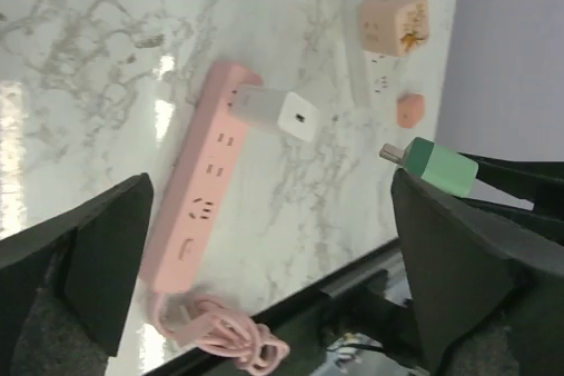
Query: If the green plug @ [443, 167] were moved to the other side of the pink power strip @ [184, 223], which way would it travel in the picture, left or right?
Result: left
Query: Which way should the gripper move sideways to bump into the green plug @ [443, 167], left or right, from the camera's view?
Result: right
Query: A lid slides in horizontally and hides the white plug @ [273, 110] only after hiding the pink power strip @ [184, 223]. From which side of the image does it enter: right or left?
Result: left
